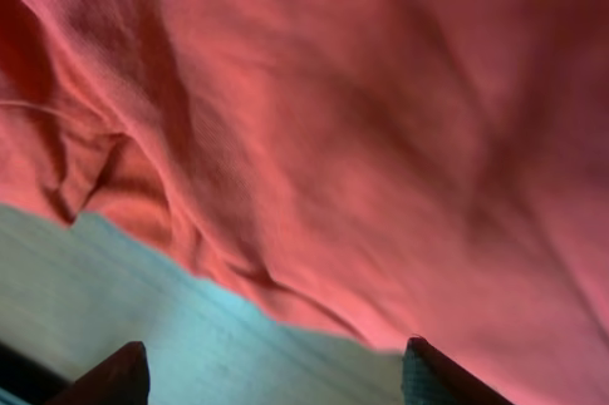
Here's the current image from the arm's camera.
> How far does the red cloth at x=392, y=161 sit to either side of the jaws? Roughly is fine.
The sideways correction needed to align the end effector with the red cloth at x=392, y=161 is 4 cm to the right.
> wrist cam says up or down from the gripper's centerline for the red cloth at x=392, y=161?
From the wrist cam's viewpoint, getting the tool on the red cloth at x=392, y=161 means going up.
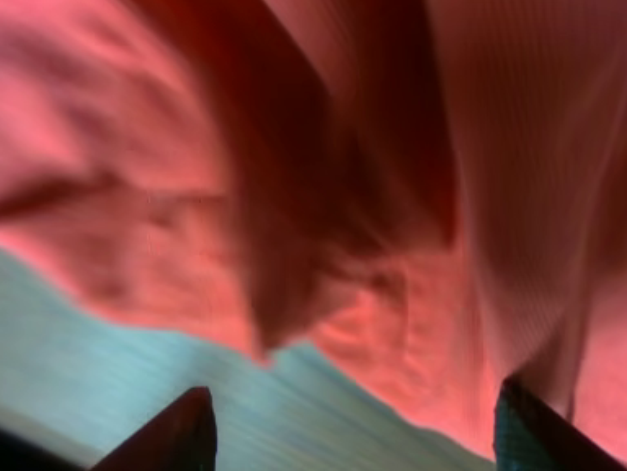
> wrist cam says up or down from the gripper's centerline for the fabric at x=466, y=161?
From the wrist cam's viewpoint, getting the tool on the fabric at x=466, y=161 means going up.
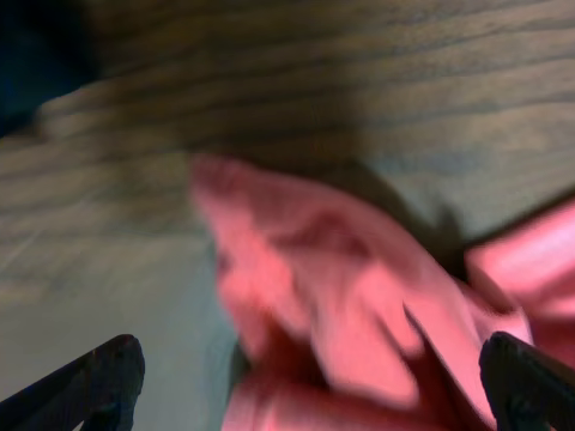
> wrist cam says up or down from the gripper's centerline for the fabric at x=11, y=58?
From the wrist cam's viewpoint, getting the tool on the fabric at x=11, y=58 means going up.
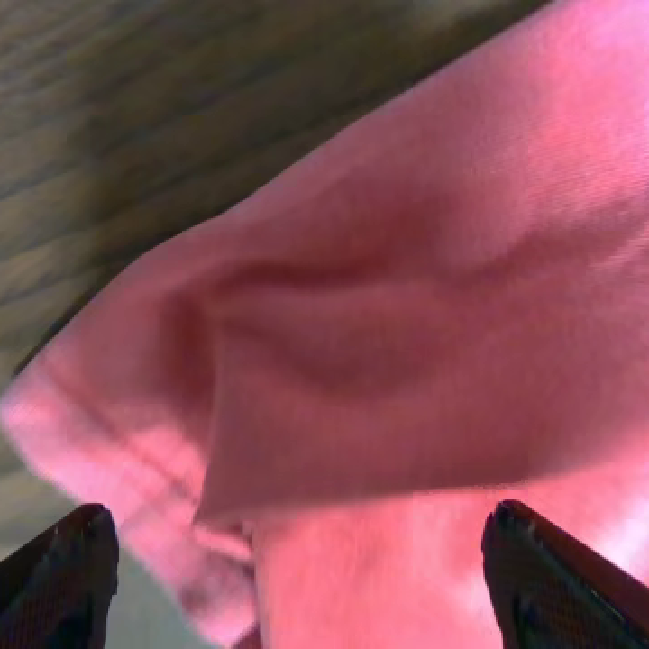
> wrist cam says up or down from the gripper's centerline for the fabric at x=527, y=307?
From the wrist cam's viewpoint, getting the tool on the fabric at x=527, y=307 means going up.
